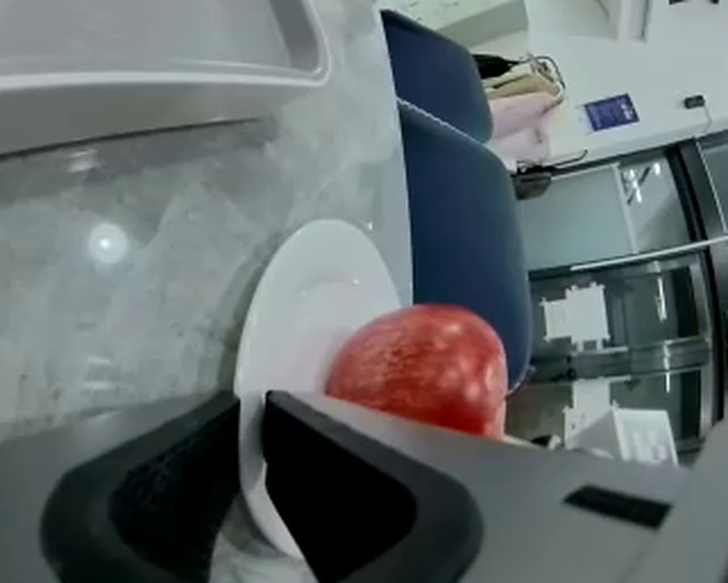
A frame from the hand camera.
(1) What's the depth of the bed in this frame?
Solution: No bed in view, so I can't say.
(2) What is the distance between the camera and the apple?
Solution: The range from the camera to the apple is 13.6 cm.
